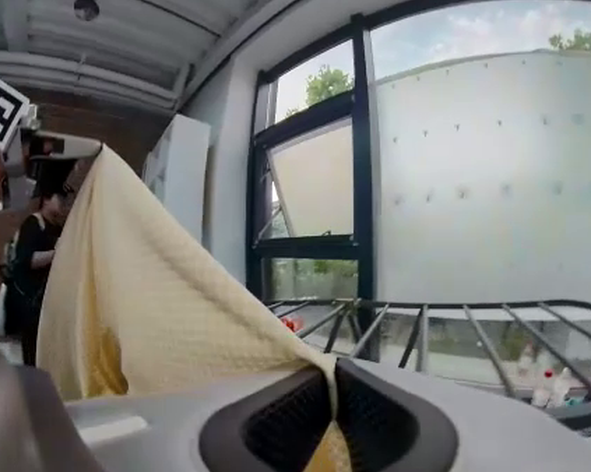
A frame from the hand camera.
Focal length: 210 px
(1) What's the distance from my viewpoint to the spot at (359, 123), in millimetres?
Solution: The spot at (359, 123) sits about 972 millimetres away.
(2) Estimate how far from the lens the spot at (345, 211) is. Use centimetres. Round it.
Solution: 126 centimetres or so.
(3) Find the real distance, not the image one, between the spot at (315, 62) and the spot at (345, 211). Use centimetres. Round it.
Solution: Looks like 117 centimetres.
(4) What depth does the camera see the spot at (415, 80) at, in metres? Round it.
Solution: Its depth is about 0.86 metres.
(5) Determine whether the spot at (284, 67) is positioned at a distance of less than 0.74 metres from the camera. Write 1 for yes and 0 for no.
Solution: 0
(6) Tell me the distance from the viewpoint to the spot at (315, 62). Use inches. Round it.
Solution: The spot at (315, 62) sits about 53 inches away.
